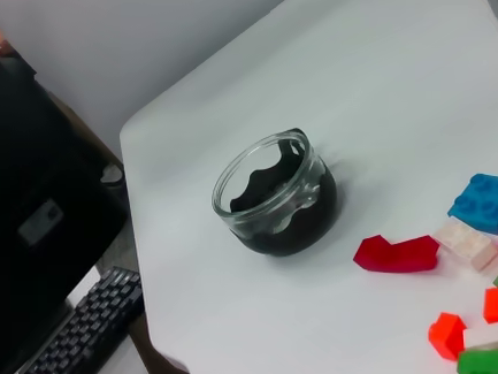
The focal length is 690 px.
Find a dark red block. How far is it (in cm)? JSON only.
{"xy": [412, 256], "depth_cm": 38.1}
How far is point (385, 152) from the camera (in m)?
0.476
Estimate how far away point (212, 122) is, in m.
0.673
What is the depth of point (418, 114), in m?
0.486
